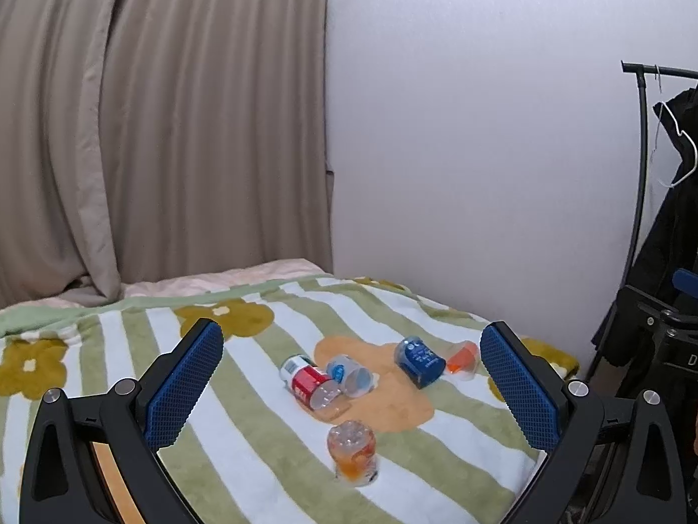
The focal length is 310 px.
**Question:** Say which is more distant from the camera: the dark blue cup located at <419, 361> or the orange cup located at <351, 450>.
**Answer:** The dark blue cup

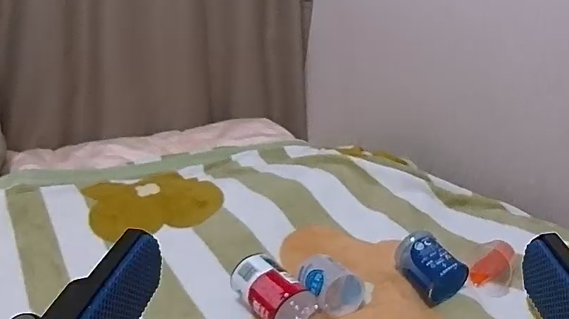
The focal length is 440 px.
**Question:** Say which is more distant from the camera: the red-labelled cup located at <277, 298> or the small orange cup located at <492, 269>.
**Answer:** The small orange cup

